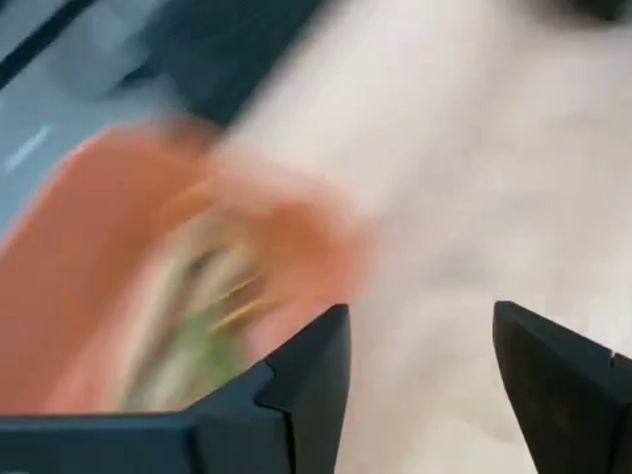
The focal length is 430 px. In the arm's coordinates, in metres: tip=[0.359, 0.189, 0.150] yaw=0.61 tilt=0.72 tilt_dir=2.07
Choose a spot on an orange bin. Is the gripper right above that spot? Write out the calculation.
Orange bin: pixel (44, 314)
Going straight down, the gripper lands at: (374, 365)
Error right in the picture ≈ -0.167 m
Error up in the picture ≈ 0.020 m
Picture right, in the arm's axes = (cos(yaw), sin(yaw)) = (cos(0.61), sin(0.61)) = (0.820, 0.573)
Picture up, in the arm's axes = (-sin(yaw), cos(yaw)) = (-0.573, 0.820)
Move = error right * picture right + error up * picture up = -0.167 * (0.820, 0.573) + 0.020 * (-0.573, 0.820) = (-0.148, -0.079) m
Target = tip + move = (0.359, 0.189) + (-0.148, -0.079) = (0.211, 0.110) m
Distance to move = sqrt((-0.148)^2 + (-0.079)^2) = 0.168 m
Lined up (within 0.02 m)? 0.168 >= 0.02, so no
